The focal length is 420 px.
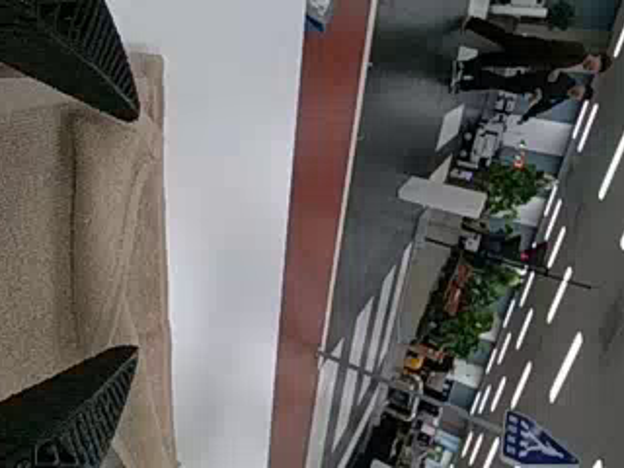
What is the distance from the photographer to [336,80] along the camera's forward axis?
2.481 m

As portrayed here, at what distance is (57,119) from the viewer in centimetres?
20.8

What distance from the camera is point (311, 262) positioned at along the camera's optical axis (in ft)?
9.695

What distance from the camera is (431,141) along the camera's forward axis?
5723 millimetres

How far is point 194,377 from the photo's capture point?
41.5 centimetres

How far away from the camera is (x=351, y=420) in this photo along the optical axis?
20.535ft

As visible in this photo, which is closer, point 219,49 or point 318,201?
point 219,49

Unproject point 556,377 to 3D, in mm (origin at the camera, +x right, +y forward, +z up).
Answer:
(3886, 6681, -2278)

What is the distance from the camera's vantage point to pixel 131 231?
27.0 cm

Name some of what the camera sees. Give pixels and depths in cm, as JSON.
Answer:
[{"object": "towel", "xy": [22, 234], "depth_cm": 21.0}]

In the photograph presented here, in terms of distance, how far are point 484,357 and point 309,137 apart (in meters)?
14.207

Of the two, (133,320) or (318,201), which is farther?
(318,201)

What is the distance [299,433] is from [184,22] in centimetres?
421.6

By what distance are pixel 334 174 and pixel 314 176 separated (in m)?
0.326

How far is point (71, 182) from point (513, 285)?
14092mm

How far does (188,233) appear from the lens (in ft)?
1.125

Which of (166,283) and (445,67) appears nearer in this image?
(166,283)

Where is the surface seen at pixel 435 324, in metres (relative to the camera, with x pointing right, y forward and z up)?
(3.125, 10.680, -2.290)
